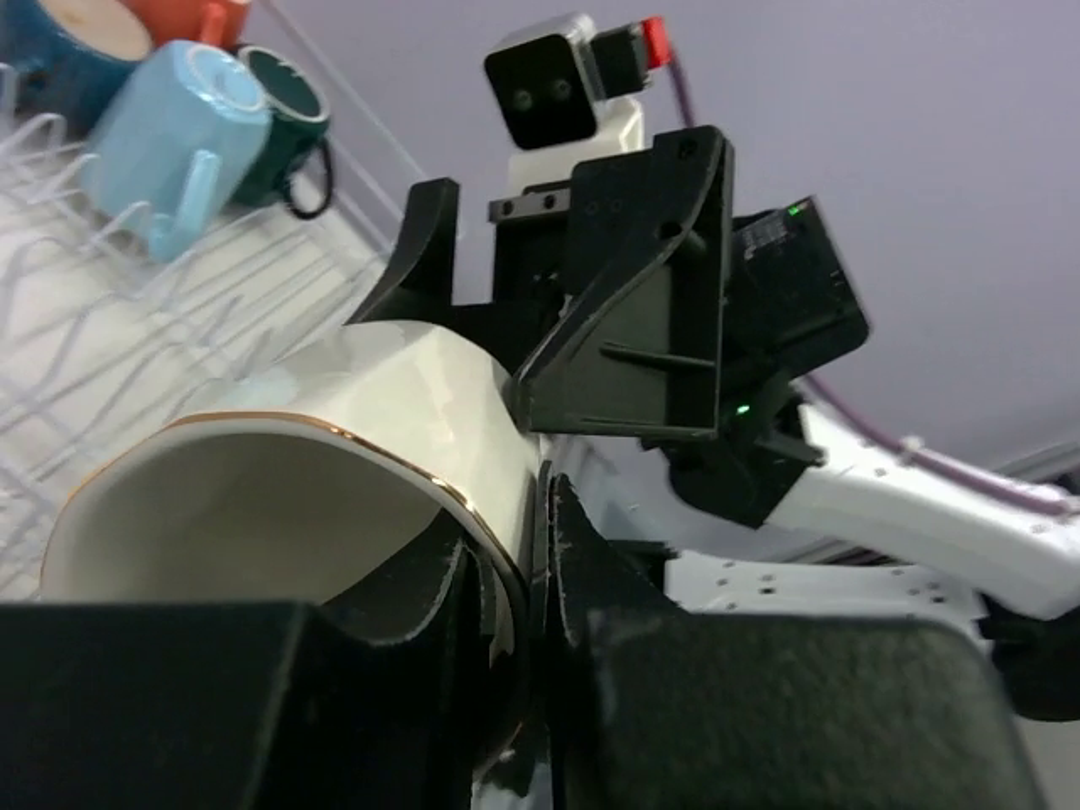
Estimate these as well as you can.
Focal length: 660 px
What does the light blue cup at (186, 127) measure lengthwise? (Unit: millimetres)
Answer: 114 millimetres
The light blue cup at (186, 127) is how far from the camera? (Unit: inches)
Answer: 14.7 inches
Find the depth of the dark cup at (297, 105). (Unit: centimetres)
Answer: 48.2 centimetres
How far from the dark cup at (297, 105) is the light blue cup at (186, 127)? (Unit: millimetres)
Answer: 128 millimetres
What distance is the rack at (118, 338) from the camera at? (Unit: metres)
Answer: 0.402 metres
